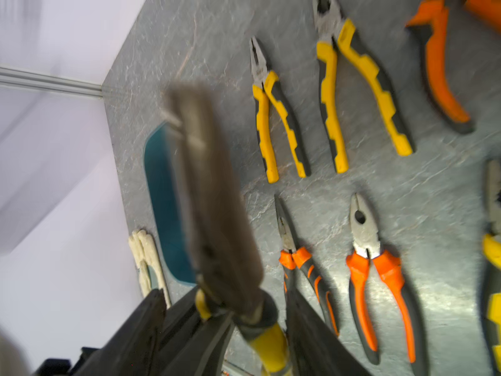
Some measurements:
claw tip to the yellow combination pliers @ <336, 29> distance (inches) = 10
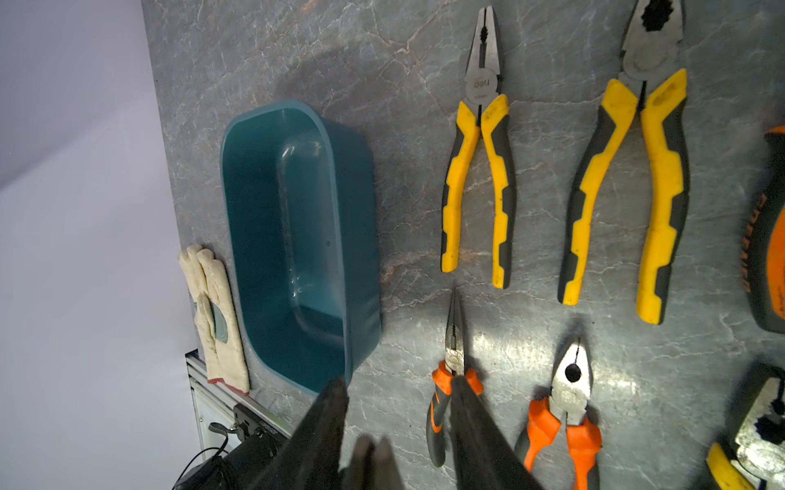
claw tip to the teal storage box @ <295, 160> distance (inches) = 11
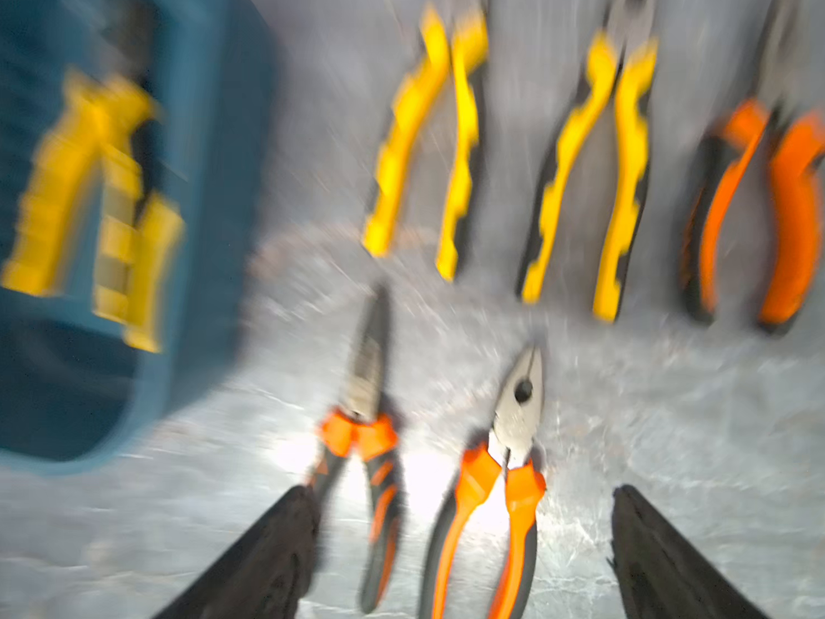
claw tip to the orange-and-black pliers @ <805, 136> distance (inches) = 8
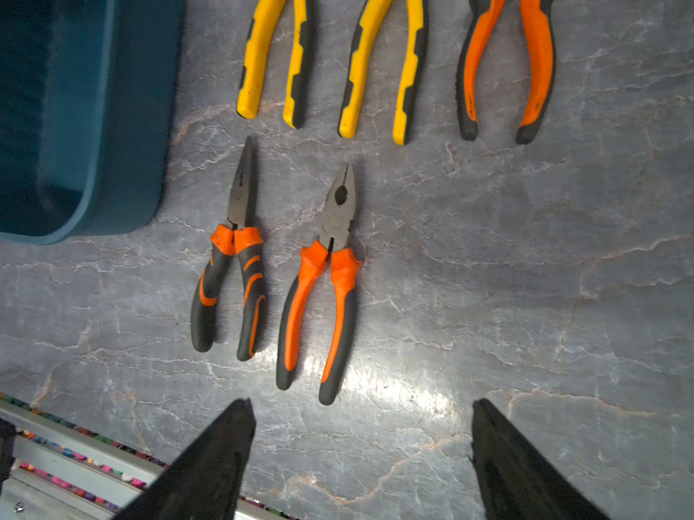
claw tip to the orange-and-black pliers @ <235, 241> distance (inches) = 7
